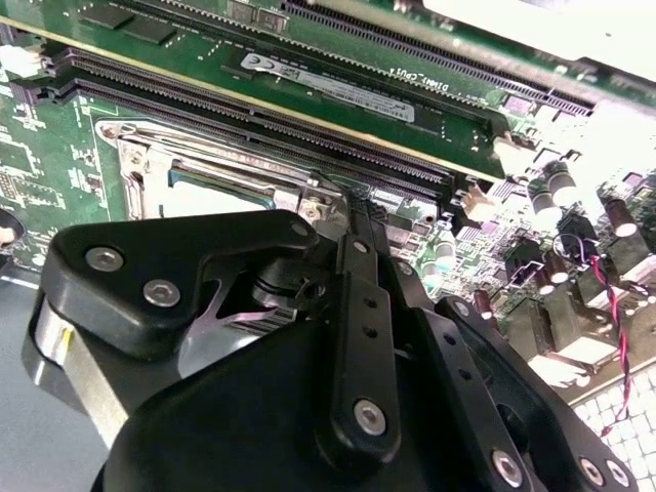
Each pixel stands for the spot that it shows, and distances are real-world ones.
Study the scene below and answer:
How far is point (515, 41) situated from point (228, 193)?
0.124 m

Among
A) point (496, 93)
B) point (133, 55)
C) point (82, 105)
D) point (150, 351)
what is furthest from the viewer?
point (82, 105)

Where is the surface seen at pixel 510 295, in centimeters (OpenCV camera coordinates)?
(8.2, 2.3, 18.1)

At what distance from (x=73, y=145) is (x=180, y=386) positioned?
0.455ft

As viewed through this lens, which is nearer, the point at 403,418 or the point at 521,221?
the point at 403,418

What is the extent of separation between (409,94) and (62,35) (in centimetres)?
8.9

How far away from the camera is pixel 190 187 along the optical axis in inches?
6.12

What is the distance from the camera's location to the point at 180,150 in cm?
14.8

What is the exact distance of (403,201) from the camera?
0.154m

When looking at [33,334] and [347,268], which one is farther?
[347,268]

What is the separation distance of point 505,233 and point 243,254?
108 mm

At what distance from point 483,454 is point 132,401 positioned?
0.183ft

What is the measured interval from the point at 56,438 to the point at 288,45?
19.9 cm

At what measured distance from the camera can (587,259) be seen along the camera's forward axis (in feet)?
0.443

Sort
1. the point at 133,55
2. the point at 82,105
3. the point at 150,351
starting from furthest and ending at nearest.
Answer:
the point at 82,105 > the point at 133,55 > the point at 150,351

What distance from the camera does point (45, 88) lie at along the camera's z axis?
0.412 ft

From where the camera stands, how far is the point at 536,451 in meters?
0.085

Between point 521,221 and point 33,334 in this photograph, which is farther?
point 521,221

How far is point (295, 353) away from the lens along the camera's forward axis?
0.254 ft

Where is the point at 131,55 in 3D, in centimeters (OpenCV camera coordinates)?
(-4.6, -4.5, 9.6)

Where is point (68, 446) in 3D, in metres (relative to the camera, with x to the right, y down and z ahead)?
(-0.119, 0.094, 0.186)

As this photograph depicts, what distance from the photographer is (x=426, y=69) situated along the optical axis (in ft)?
0.385

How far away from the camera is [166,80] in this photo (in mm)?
128
